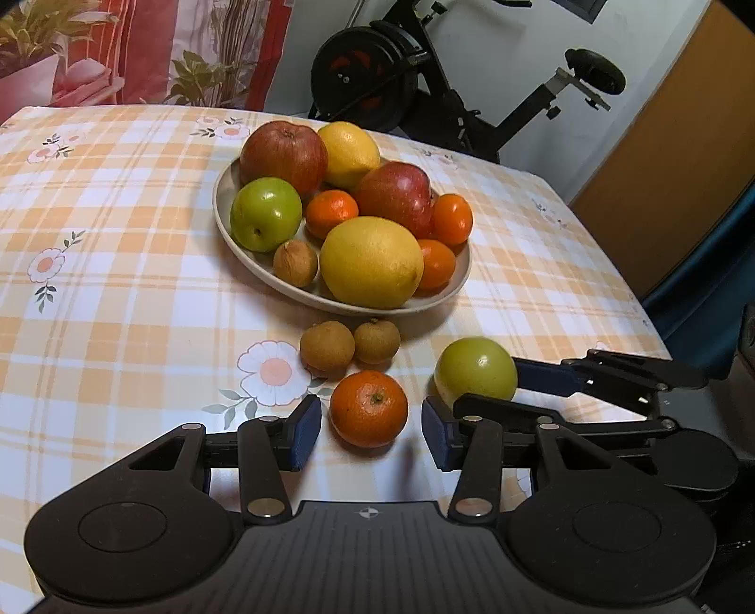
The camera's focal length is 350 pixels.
If you stretched a string from the mandarin located at x=368, y=407 straight to the table located at x=118, y=293, how long would it be in mm?
I'd say 158 millimeters.

depth check: the mandarin located at x=368, y=407 vs the fruit plate located at x=227, y=222, which is farther
That's the fruit plate.

How far back from the lens is the table located at x=118, y=293 in mm?
It's 170 millimeters away.

open gripper how much for the mandarin located at x=368, y=407 in mm?
Somewhere near 36 millimeters.

